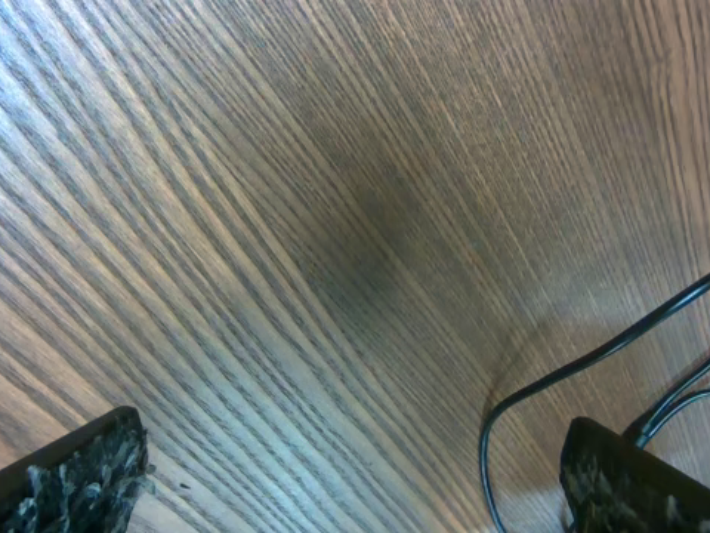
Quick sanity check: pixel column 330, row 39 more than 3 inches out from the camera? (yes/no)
Yes.
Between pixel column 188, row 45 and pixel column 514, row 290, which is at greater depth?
Pixel column 514, row 290.
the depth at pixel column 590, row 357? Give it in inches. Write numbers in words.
Eight inches.
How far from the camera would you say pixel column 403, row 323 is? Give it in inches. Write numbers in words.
Seven inches.
